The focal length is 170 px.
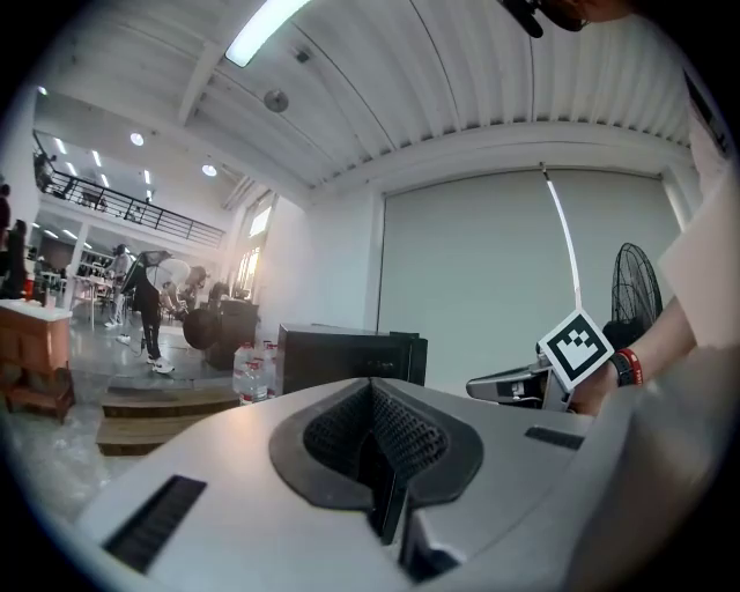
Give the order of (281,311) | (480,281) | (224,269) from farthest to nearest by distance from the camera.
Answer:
(224,269) > (281,311) > (480,281)

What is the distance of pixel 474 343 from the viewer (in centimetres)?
138.1

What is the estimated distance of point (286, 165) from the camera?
6.824 feet

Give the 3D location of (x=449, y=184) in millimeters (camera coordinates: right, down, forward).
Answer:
(940, -1288, 1772)

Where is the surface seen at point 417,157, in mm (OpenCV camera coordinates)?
(557, -1561, 1684)

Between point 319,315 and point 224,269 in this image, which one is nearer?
point 319,315

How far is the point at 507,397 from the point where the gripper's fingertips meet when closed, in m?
0.215

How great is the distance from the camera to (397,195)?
2.116 metres

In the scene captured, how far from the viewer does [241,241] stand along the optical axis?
18.915 feet

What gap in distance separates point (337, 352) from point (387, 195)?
2.299 meters

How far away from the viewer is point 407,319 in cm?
173.5

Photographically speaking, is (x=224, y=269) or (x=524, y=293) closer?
(x=524, y=293)

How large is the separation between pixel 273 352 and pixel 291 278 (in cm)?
114.7

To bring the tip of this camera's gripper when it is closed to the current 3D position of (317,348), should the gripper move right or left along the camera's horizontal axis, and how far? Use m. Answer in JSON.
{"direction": "left", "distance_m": 0.146}

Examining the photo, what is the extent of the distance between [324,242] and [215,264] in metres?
6.576

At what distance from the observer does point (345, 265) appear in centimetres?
197.3

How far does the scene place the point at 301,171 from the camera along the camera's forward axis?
2.229 meters

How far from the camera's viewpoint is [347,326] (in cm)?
176.3

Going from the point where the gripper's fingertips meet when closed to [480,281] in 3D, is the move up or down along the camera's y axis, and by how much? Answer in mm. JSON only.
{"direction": "up", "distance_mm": 162}

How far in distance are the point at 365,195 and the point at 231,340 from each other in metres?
2.582

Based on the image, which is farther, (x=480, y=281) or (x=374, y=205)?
(x=374, y=205)

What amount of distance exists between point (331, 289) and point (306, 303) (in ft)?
1.502

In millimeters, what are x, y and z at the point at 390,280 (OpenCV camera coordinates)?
(229, -144, 1923)

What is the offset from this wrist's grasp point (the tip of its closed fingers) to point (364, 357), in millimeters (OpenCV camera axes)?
(-22, 143, 406)

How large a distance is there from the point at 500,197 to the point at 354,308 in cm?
193.4

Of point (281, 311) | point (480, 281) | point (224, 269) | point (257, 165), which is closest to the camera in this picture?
point (480, 281)

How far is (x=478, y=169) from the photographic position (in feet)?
5.137
